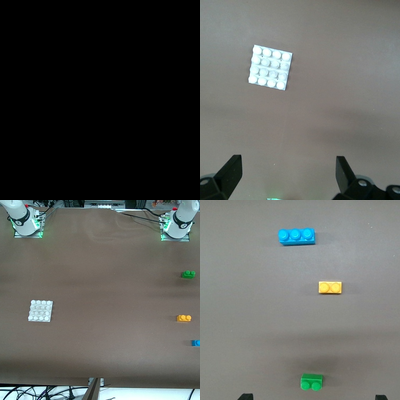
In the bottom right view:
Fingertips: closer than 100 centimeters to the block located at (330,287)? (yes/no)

Yes

